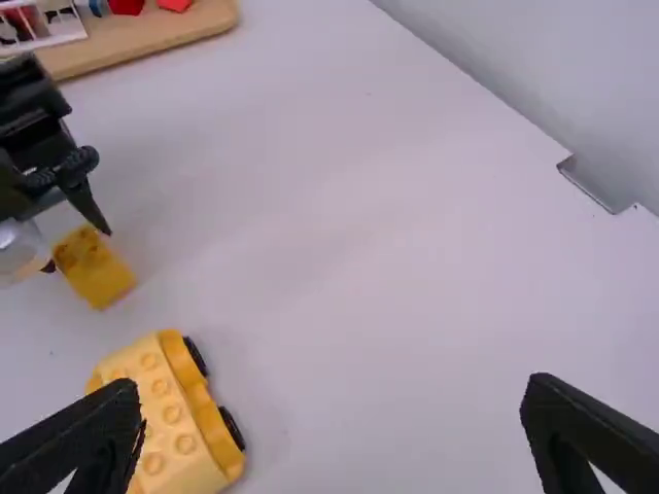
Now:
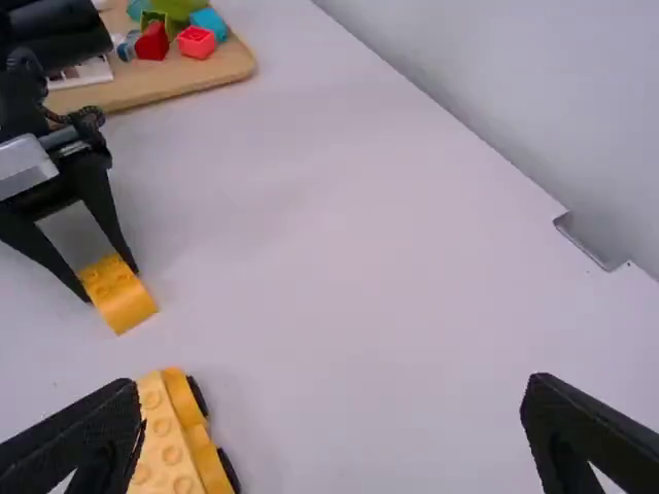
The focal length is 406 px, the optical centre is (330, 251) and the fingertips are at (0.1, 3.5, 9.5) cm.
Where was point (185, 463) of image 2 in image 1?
[186, 421]
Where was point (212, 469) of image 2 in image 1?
[214, 427]
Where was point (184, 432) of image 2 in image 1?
[184, 392]
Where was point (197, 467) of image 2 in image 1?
[198, 426]
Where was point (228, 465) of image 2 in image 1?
[230, 423]
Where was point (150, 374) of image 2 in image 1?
[145, 337]
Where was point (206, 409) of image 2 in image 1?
[205, 368]
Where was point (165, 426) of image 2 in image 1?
[163, 386]
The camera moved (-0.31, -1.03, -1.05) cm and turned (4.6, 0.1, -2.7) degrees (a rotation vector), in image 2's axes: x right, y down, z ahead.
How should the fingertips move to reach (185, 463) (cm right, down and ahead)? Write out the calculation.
In image 1: (186, 421)
Lens distortion: small
With the camera's turn undone = (186, 421) rotated by (-4.6, -0.1, 2.7) degrees = (171, 453)
Parallax in x = 171 - 185 = -14 px
Pixels from centre = 171 - 330 = -159 px
Depth = (focal length × move right - pixels from centre × move ahead) / parallax = (406 × (-0.31) - (-159) × (-1.05)) / (-14) = (-125.86 - 166.95) / (-14) = -292.81 / (-14) = 20.9 cm
Right of the camera ≈ -7.6 cm
Down from the camera ≈ 11.1 cm
Offset = (right, down, depth) - fingertips = (-7.6, 11.1, 20.9) - (0.1, 3.5, 9.5) = (-7.7, 7.6, 11.4) cm
Between the fingers? no
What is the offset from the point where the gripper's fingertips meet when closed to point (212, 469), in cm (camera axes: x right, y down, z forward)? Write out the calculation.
In image 1: (214, 427)
Lens distortion: small
With the camera's turn undone = (214, 427) rotated by (-4.6, -0.1, 2.7) degrees = (199, 461)
Parallax in x = 199 - 212 = -13 px
Pixels from centre = 199 - 330 = -131 px
Depth = (focal length × move right - pixels from centre × move ahead) / parallax = (406 × (-0.31) - (-131) × (-1.05)) / (-13) = (-125.86 - 137.55) / (-13) = -263.41 / (-13) = 20.3 cm
Right of the camera ≈ -6.0 cm
Down from the camera ≈ 11.1 cm
Offset = (right, down, depth) - fingertips = (-6.0, 11.1, 20.3) - (0.1, 3.5, 9.5) = (-6.1, 7.6, 10.8) cm
Between the fingers? no
